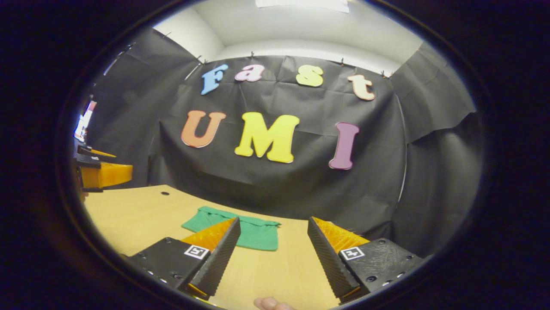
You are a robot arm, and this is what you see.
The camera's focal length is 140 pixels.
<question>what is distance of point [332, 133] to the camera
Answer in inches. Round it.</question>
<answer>The depth is 29 inches.</answer>
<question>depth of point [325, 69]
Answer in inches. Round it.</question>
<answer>Maybe 32 inches.</answer>
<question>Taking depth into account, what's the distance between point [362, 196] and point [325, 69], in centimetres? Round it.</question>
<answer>108 centimetres or so.</answer>
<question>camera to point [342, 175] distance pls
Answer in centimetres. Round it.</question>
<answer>It's about 73 centimetres away.</answer>
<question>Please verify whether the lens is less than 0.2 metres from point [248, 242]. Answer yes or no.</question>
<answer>no</answer>
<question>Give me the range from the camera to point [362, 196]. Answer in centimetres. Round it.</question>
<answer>Its depth is about 69 centimetres.</answer>
